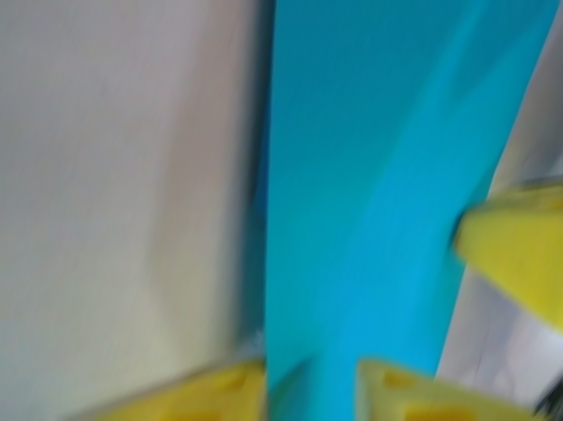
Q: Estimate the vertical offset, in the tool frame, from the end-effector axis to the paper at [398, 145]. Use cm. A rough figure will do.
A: up by 4 cm
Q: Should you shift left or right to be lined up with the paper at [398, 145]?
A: right
